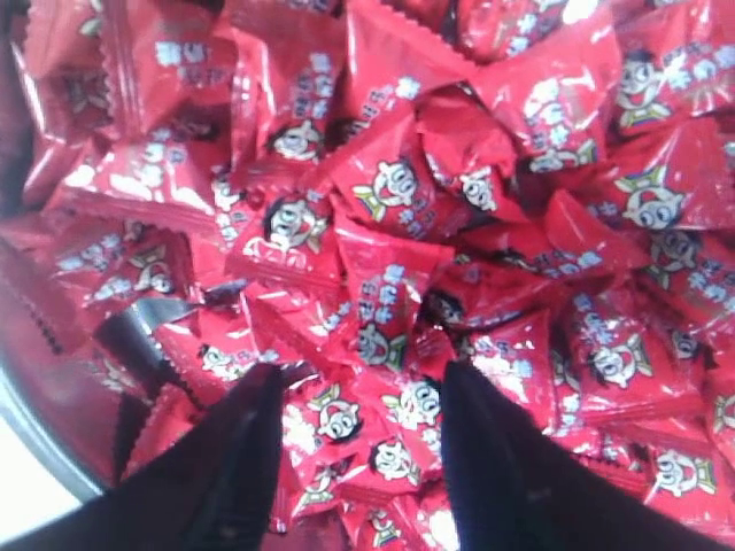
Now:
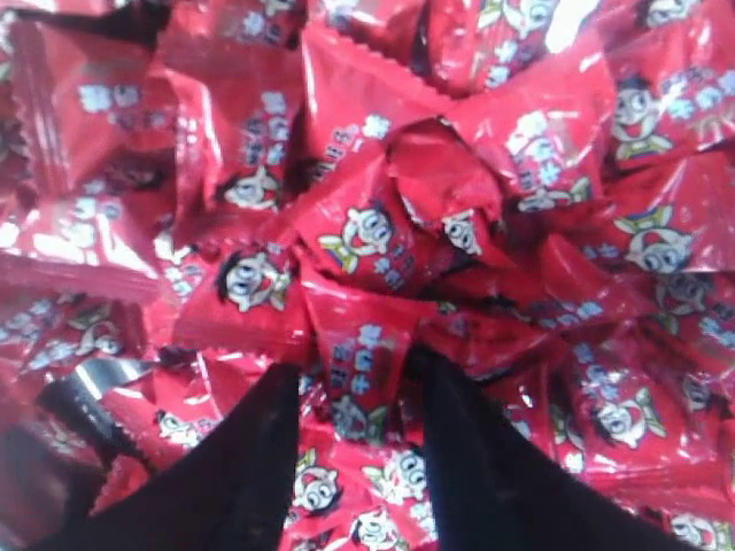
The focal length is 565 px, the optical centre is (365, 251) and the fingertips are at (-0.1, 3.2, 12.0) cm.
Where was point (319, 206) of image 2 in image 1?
[354, 158]
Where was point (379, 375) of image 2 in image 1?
[400, 307]
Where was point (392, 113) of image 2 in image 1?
[422, 76]
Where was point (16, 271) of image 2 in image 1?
[95, 205]
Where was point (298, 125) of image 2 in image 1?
[339, 85]
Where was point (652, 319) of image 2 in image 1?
[646, 273]
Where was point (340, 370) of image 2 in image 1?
[367, 302]
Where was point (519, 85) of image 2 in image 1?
[537, 54]
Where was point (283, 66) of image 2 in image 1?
[329, 30]
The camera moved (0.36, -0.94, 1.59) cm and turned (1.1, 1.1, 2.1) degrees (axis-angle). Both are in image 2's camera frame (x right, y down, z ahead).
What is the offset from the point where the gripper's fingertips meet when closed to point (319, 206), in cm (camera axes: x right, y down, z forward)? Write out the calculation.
In image 1: (354, 158)
Lens distortion: small
Corrected for the turn = (354, 158) rotated by (-1.1, -1.1, -2.1) degrees = (340, 170)
Disparity in y = 170 - 206 = -36 px
Pixels from centre = 170 - 251 = -81 px
Depth = (focal length × move down - pixels from centre × move ahead) / disparity = (565 × (-0.94) - (-81) × 1.59) / (-36) = (-531.1 - (-128.79)) / (-36) = -402.31 / (-36) = 11.2 cm
Right of the camera = (x - centre x) × depth / focal length = (319 - 365) × 11.2 / 565 = -0.9 cm
Down from the camera = (y - centre y) × depth / focal length = (206 - 251) × 11.2 / 565 = -0.9 cm
Offset = (right, down, depth) - fingertips = (-0.9, -0.9, 11.2) - (-0.1, 3.2, 12.0) = (-0.8, -4.1, -0.8) cm
Is that point where the fingertips would close? no
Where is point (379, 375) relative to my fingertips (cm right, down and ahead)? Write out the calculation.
In image 1: (400, 307)
Lens distortion: small
Corrected for the turn = (400, 307) rotated by (-1.1, -1.1, -2.1) degrees = (391, 317)
Disparity in y = 317 - 375 = -58 px
Pixels from centre = 317 - 251 = 66 px
Depth = (focal length × move down - pixels from centre × move ahead) / disparity = (565 × (-0.94) - 66 × 1.59) / (-58) = (-531.1 - 104.94) / (-58) = -636.04 / (-58) = 11.0 cm
Right of the camera = (x - centre x) × depth / focal length = (379 - 365) × 11.0 / 565 = 0.3 cm
Down from the camera = (y - centre y) × depth / focal length = (375 - 251) × 11.0 / 565 = 2.4 cm
Offset = (right, down, depth) - fingertips = (0.3, 2.4, 11.0) - (-0.1, 3.2, 12.0) = (0.4, -0.8, -1.0) cm
Is that point where the fingertips would close? maybe
